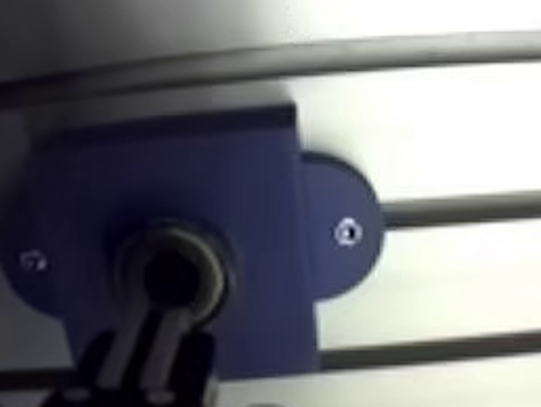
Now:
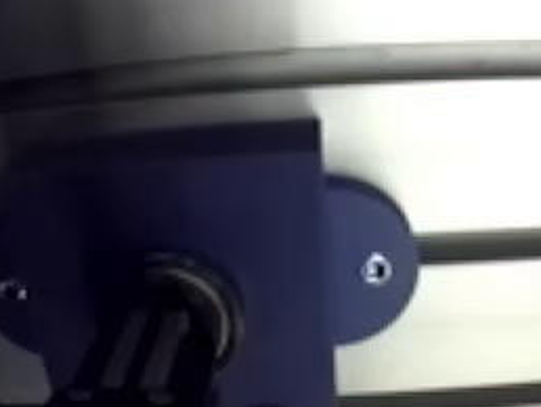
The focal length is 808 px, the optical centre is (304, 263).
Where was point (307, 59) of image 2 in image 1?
[282, 54]
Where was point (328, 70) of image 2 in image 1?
[300, 63]
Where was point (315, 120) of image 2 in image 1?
[291, 105]
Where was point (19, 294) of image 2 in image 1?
[40, 264]
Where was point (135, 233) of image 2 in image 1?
[142, 202]
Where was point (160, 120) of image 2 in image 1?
[162, 109]
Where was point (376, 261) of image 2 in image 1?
[347, 224]
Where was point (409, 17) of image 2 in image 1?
[370, 16]
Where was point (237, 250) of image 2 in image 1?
[229, 214]
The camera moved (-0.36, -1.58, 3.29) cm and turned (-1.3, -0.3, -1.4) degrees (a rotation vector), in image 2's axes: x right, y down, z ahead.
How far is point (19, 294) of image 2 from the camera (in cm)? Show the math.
In image 1: (40, 264)
Lens distortion: too large to triangulate
Depth: about 20.5 cm
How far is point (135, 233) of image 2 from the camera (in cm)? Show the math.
In image 1: (142, 202)
Lens distortion: small
With the camera's turn undone = (142, 202) rotated by (1.3, 0.3, 1.4) degrees = (148, 180)
Shift in y = 180 - 233 = -53 px
Pixels from centre = 180 - 263 = -83 px
Depth = (focal length * move down - pixels from centre * move ahead) / shift = (808 * (-1.58) - (-83) * 3.29) / (-53) = (-1276.64 - (-273.07)) / (-53) = -1003.57 / (-53) = 18.9 cm
